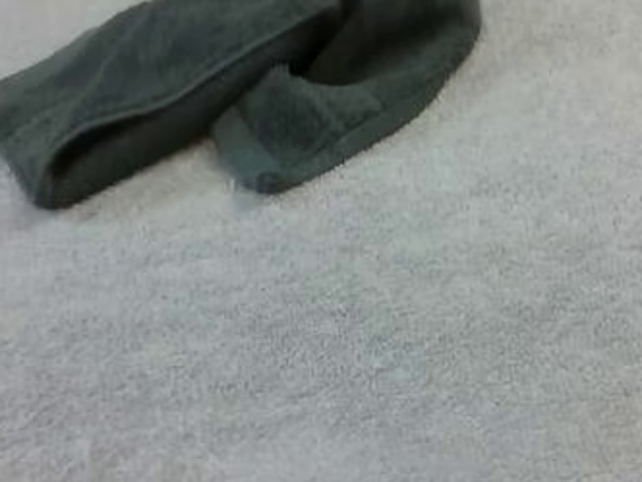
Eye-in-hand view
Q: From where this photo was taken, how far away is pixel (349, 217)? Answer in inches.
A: 19.2 in
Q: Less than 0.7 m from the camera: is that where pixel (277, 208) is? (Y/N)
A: Y
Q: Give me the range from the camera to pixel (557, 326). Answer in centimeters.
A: 41.9 cm
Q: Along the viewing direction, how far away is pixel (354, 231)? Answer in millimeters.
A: 482 mm
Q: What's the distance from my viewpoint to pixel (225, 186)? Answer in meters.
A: 0.522 m
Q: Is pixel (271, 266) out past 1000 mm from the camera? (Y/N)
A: N
